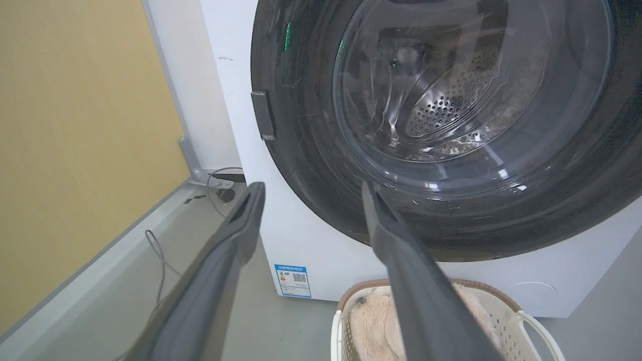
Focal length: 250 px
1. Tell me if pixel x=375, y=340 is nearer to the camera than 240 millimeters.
No.
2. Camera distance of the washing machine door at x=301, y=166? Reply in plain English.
347 millimeters.
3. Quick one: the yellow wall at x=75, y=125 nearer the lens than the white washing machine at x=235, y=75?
No.
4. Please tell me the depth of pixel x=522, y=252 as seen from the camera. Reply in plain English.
It's 347 millimeters away.
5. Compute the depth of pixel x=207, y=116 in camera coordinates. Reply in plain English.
994 millimeters, roughly.
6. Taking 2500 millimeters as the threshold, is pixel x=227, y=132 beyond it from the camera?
No.
